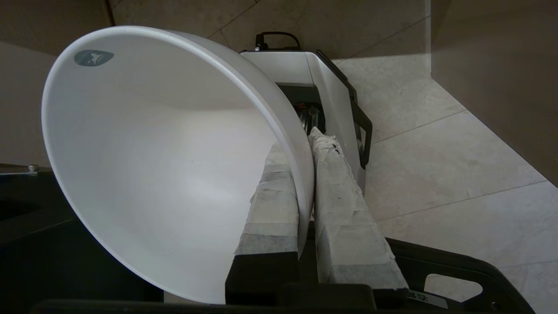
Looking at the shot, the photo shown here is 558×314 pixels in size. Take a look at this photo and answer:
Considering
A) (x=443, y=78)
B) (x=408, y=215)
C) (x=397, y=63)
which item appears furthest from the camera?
(x=408, y=215)

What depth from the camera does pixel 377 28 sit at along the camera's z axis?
93.1 cm

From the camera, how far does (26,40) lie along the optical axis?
3.130 ft

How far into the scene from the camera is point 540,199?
100.1cm

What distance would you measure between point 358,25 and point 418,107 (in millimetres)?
352

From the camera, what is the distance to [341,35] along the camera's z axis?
38.32 inches

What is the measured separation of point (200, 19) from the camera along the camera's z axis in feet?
3.646

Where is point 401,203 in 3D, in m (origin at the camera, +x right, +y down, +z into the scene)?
(0.503, 0.189, 1.172)

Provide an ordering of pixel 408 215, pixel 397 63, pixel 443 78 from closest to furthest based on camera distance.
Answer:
1. pixel 443 78
2. pixel 397 63
3. pixel 408 215

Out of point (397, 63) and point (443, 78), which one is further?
point (397, 63)

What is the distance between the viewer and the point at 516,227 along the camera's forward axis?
106.9 centimetres

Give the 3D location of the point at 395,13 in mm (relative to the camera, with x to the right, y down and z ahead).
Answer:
(368, -467, 900)

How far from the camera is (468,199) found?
1.075 metres

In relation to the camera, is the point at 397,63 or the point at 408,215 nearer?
the point at 397,63

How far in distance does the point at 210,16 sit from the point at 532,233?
1501 mm

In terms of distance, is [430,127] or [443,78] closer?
[443,78]

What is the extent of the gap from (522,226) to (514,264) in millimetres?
197

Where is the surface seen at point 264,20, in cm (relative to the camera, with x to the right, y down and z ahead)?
(-6.2, -50.9, 103.6)

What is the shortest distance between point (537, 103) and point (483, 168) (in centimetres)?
87.7

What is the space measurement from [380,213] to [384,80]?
57.5cm

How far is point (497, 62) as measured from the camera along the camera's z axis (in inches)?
14.45

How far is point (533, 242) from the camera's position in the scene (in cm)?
107.5

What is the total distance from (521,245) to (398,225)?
0.456m
